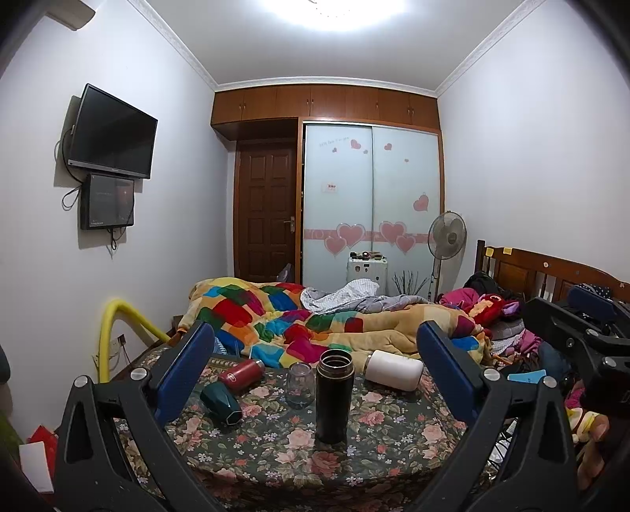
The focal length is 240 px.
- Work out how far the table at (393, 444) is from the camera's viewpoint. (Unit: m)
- Approximately 0.350 meters.
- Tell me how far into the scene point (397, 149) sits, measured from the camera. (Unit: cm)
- Approximately 230.2 centimeters.
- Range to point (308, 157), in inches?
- Approximately 93.0 inches.
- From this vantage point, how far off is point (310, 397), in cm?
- Approximately 49.9 centimeters.
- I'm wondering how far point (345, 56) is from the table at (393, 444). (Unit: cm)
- Approximately 263.0 centimeters.
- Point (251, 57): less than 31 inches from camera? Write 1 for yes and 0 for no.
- 0
